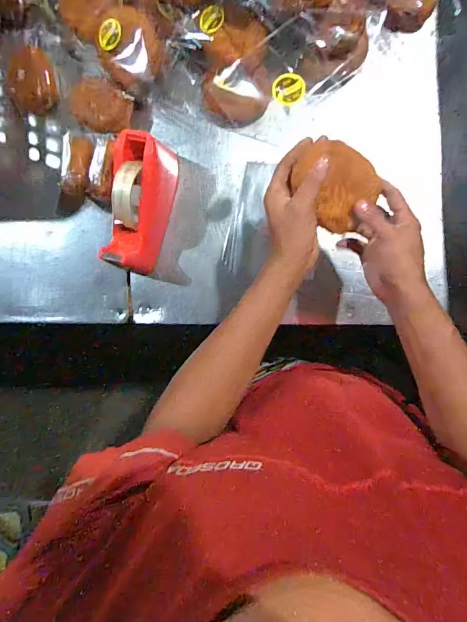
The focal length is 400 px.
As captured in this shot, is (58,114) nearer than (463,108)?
No

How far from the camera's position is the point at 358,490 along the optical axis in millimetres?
282

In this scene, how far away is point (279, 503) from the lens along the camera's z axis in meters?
0.258

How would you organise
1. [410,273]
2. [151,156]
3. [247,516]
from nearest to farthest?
[247,516] → [410,273] → [151,156]

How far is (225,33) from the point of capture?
1.861ft

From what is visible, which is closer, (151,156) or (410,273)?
(410,273)

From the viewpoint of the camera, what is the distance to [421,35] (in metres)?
0.617

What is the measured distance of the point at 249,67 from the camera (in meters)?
0.586

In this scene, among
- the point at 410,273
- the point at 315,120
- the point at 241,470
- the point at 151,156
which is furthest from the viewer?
the point at 315,120

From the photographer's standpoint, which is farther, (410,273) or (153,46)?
(153,46)

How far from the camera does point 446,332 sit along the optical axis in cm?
43.1

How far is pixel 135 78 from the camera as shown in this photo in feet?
2.052

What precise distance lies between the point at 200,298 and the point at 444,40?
21.74 inches

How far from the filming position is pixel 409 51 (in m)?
0.627

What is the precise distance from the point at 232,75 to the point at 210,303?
1.150 feet

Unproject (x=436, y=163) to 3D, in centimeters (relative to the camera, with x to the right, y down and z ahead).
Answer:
(32.8, -23.8, 64.1)

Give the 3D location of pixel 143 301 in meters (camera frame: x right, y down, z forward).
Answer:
(-0.159, -0.016, 0.700)

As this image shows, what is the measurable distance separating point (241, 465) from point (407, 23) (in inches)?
26.88

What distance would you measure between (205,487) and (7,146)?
27.06 inches

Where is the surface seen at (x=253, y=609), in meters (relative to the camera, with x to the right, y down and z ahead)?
(0.010, 0.147, 0.195)

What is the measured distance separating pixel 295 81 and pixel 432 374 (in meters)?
0.347

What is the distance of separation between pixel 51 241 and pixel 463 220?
68.0cm

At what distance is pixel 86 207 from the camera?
2.235 ft
